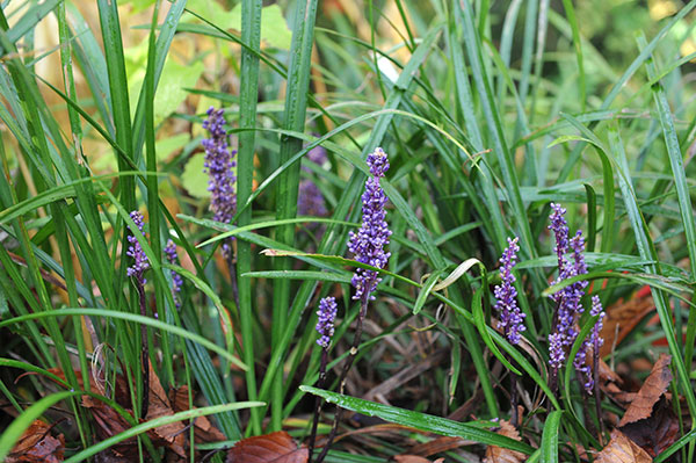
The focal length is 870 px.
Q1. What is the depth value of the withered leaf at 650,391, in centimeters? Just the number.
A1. 62.3

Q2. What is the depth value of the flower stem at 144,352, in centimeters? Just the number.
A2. 57.6

